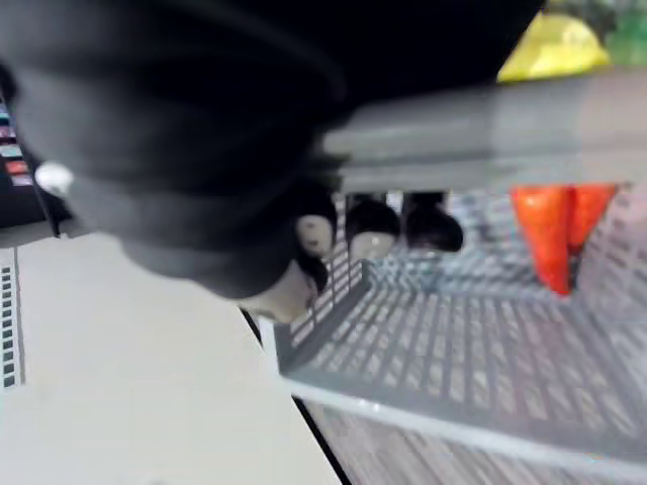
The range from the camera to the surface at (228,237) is 6.4 cm.
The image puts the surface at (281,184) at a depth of 6.7 cm.
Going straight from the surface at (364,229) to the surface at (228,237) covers 4.4 cm.
